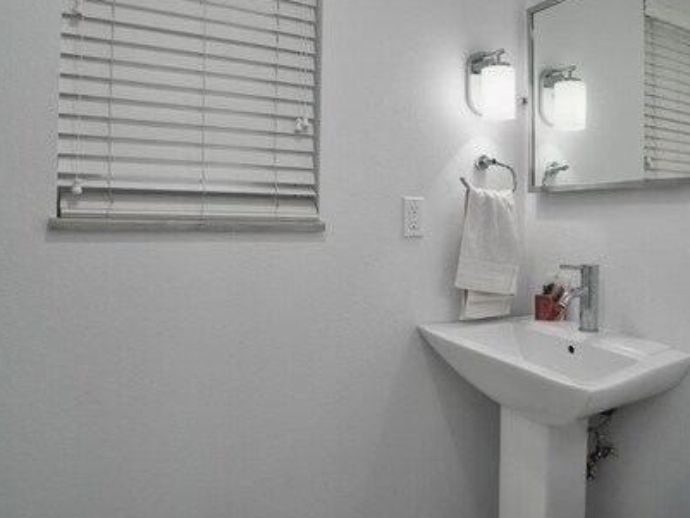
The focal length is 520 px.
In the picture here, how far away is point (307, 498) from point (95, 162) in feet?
3.44

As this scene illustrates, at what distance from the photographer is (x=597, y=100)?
59.0 inches

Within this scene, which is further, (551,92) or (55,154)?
(551,92)

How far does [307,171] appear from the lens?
152 cm

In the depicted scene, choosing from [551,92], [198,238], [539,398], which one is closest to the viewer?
[539,398]

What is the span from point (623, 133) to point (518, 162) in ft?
1.35

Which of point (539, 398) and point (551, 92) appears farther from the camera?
point (551, 92)

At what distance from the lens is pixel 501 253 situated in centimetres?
164

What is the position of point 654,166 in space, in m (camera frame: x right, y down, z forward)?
(0.86, -0.26, 1.33)

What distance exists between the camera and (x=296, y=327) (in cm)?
150

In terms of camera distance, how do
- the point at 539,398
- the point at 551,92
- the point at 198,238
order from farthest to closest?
the point at 551,92 > the point at 198,238 > the point at 539,398

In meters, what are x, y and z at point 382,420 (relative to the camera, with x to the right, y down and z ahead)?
(0.12, 0.49, 1.61)

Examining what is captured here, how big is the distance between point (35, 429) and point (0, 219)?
474mm

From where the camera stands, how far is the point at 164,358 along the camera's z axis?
138 cm

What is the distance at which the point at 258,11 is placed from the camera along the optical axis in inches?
56.7

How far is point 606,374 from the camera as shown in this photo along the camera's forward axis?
1.32 m

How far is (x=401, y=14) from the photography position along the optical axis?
1566 mm

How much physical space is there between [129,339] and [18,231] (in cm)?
34

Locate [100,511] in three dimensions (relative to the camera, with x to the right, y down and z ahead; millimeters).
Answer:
(-566, 596, 1363)

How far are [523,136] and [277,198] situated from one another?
909 mm

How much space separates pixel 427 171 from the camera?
1.63m

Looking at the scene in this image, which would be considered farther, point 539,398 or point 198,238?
point 198,238

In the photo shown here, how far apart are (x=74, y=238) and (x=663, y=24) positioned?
1.59m
